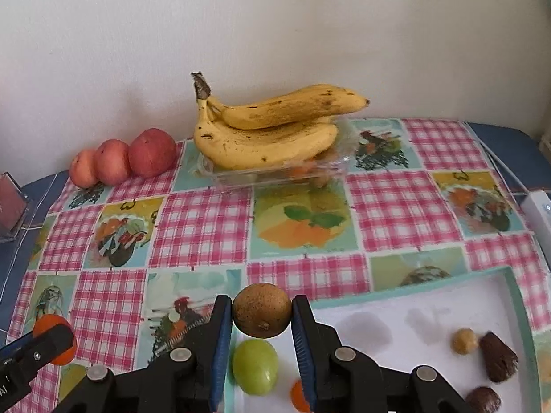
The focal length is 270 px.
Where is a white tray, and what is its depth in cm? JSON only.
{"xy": [404, 328], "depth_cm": 21.8}
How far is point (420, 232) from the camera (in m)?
0.263
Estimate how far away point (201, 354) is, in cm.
8.0
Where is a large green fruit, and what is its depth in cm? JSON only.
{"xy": [255, 364], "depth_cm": 19.8}
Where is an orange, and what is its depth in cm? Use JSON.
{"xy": [298, 402], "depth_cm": 18.4}
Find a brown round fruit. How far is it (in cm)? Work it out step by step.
Position in the image: (260, 308)
Edges: (262, 283), (262, 338)
Span in pixels = 338 − 283 = 55 px
True span ≈ 2.5 cm
Distance = focal length × true span ÷ span in pixels = 270 × 2.5 ÷ 55 = 12.3 cm
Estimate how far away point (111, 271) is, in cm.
31.9
